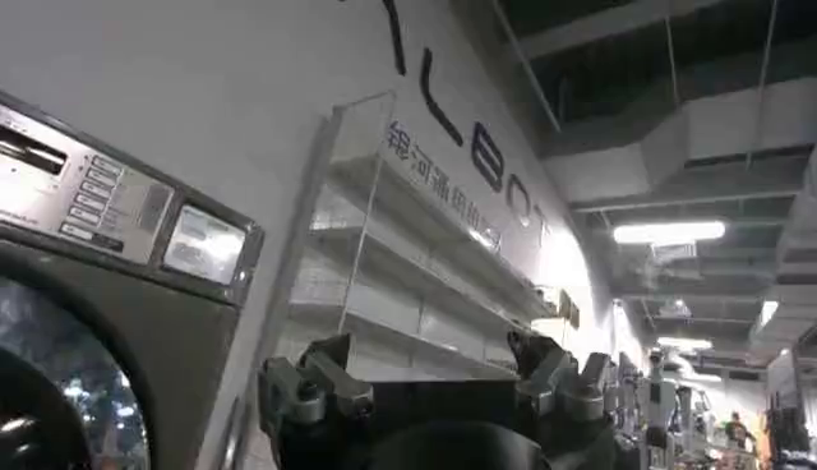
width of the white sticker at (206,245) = 3.9 inches
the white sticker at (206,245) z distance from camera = 23.1 inches
